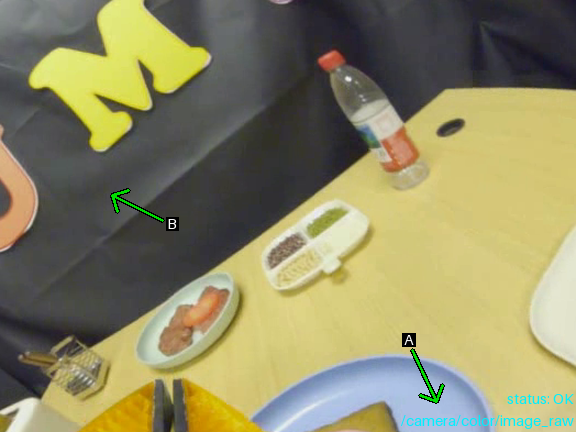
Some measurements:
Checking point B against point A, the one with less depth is point A.
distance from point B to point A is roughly 0.785 m
